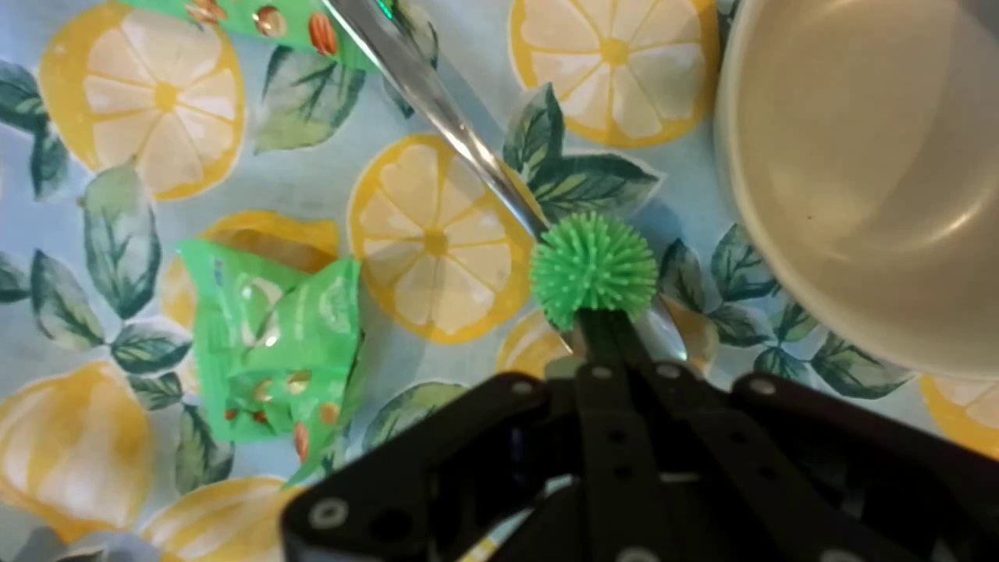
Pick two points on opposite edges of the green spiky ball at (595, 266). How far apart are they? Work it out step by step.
Actual size ≈ 3.8 cm
Opposite edges: (530, 280), (652, 255)
Size in pixels = √((652 - 530)² + (280 - 255)²) = 125 px
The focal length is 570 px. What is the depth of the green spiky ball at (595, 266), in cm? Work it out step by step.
Depth = focal length × actual size / size in pixels = 570 × 3.8 / 125 = 17.3 cm
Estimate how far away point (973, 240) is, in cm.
20.1
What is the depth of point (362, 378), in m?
0.22
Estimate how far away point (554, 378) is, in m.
0.13
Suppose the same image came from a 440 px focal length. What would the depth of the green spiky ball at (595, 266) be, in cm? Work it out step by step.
Depth = focal length × actual size / size in pixels = 440 × 3.8 / 125 = 13.4 cm
